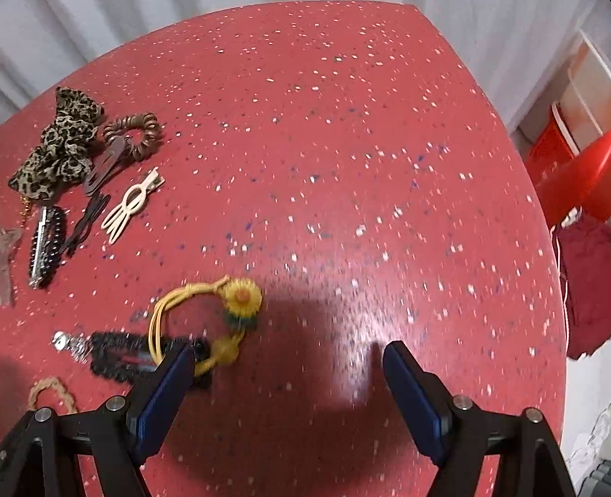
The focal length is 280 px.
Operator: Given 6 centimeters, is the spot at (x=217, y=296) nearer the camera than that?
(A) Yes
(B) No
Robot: (B)
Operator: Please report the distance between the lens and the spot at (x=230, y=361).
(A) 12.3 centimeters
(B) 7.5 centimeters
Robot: (A)
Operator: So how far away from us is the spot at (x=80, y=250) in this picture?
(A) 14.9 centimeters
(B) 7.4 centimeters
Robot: (A)
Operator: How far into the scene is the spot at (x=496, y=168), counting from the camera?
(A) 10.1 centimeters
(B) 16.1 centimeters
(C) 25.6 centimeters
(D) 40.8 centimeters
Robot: (B)
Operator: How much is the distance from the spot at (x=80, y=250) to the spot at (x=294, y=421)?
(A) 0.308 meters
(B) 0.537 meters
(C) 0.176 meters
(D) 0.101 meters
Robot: (C)
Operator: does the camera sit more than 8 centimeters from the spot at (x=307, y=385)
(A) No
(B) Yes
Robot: (B)
